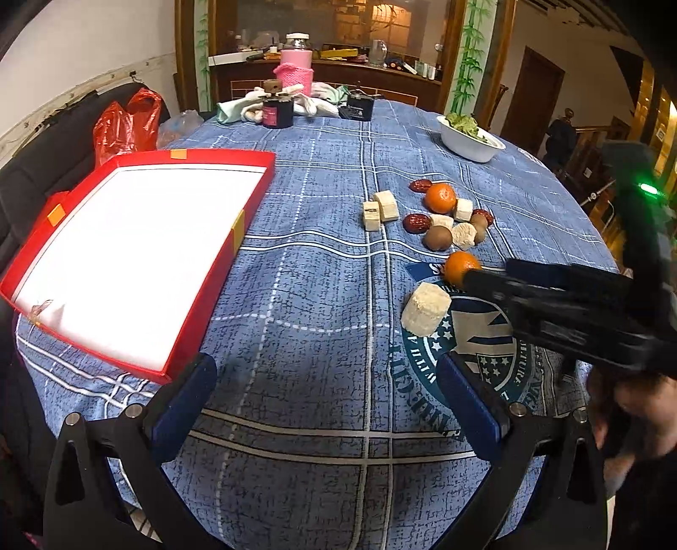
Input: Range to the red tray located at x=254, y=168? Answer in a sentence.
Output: Looking through the camera, the red tray located at x=254, y=168 is about 29.5cm away.
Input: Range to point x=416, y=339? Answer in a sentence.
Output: Looking through the camera, point x=416, y=339 is about 16.6cm away.
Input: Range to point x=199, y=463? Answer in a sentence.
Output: Looking through the camera, point x=199, y=463 is about 10.4cm away.
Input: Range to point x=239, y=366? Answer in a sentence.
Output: Looking through the camera, point x=239, y=366 is about 14.9cm away.
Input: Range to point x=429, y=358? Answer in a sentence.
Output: Looking through the camera, point x=429, y=358 is about 15.6cm away.
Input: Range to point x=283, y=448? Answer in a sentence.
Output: Looking through the camera, point x=283, y=448 is about 11.7cm away.
